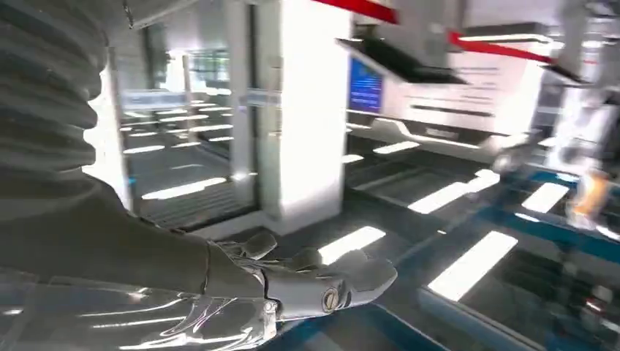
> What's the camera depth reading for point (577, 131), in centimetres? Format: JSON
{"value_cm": 140}
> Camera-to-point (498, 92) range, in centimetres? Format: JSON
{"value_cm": 629}
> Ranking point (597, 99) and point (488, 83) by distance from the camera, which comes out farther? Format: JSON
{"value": "point (488, 83)"}
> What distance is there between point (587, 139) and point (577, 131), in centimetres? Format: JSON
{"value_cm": 6}
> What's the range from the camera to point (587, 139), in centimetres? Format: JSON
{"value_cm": 140}
